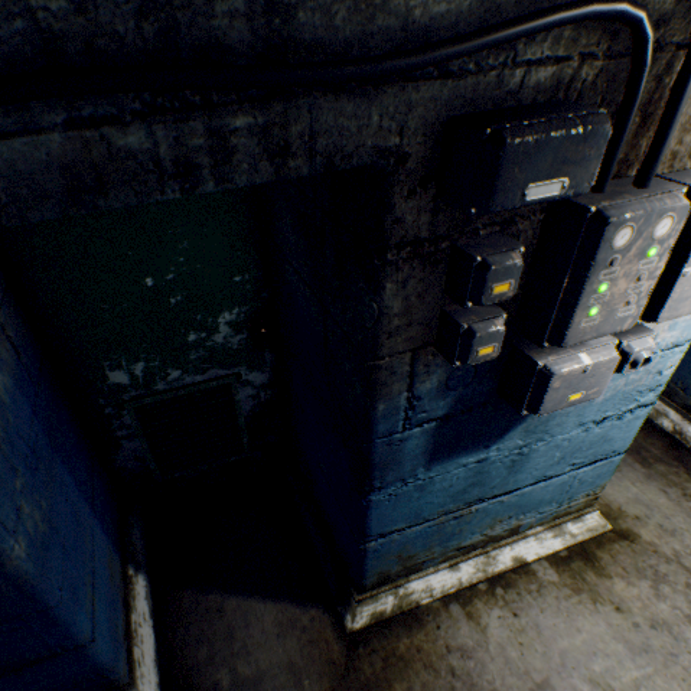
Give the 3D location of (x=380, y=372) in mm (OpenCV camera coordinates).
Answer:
(94, 89, 1377)

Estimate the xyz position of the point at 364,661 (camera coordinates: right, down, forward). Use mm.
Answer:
(84, 1495, 2057)

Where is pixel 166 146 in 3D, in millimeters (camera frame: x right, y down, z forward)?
(-324, -350, 833)

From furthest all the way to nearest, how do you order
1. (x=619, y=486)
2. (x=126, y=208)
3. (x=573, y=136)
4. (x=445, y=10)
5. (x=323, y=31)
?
(x=619, y=486) → (x=126, y=208) → (x=573, y=136) → (x=445, y=10) → (x=323, y=31)

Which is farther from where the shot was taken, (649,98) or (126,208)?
(126,208)

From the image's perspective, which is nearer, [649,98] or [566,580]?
[649,98]

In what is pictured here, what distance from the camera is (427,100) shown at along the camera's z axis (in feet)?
3.27

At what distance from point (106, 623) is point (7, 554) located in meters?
0.80

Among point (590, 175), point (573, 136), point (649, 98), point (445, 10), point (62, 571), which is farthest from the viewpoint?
point (62, 571)

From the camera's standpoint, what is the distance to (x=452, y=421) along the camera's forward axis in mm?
1658

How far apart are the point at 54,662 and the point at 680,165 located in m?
2.59

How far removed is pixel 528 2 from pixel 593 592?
2543 mm

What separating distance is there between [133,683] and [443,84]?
2.40 metres

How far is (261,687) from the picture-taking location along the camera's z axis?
6.37 ft

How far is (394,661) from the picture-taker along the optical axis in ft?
6.77

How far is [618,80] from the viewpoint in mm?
1165

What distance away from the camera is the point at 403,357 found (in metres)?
1.38

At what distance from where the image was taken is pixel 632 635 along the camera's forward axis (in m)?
2.22

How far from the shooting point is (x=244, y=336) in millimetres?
2349

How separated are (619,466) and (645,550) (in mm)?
596

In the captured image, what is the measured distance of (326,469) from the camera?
83.7 inches

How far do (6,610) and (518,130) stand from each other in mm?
1886

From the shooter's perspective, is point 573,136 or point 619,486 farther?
point 619,486
